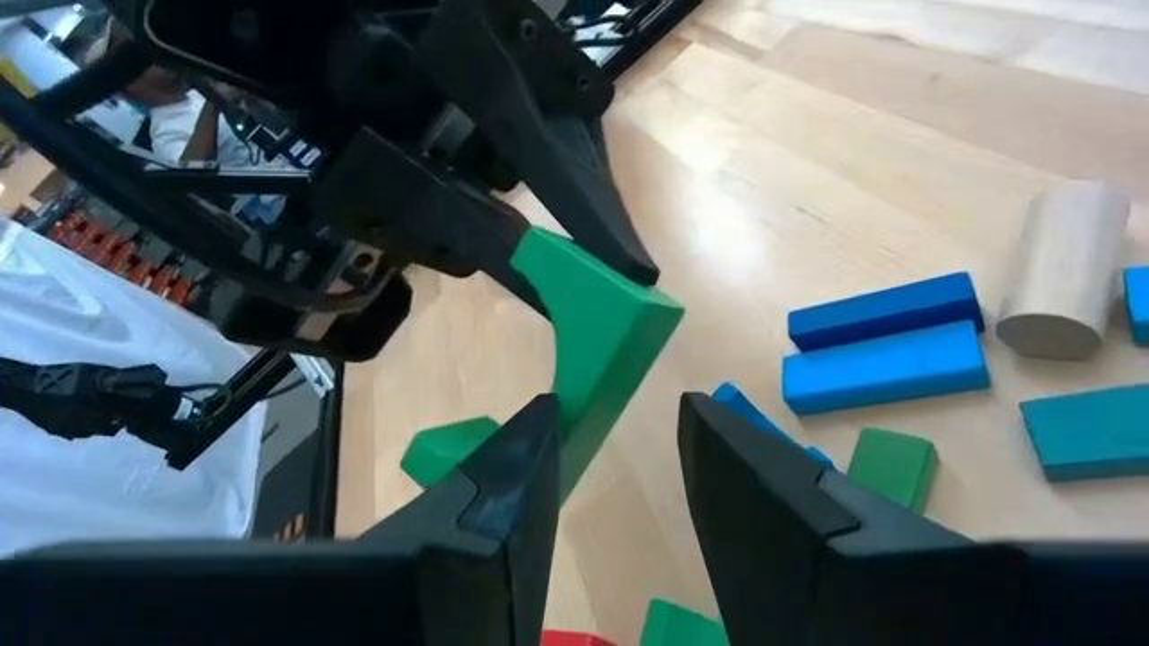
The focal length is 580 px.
- What does the plain wooden cylinder at (1060, 270) measure lengthwise? Reply in plain English.
- The longest visible dimension of the plain wooden cylinder at (1060, 270) is 68 millimetres.
- Find the distance between the plain wooden cylinder at (1060, 270) and the camera. Reply in plain English.
- The range from the camera to the plain wooden cylinder at (1060, 270) is 202 millimetres.
